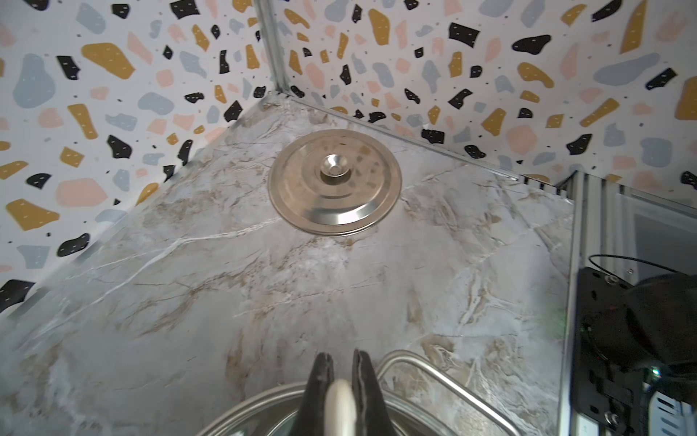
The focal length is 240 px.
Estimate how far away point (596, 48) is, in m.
0.36
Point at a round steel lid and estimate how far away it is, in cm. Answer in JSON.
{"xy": [335, 176], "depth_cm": 45.0}
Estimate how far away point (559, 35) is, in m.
0.37
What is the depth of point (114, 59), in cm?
37.2
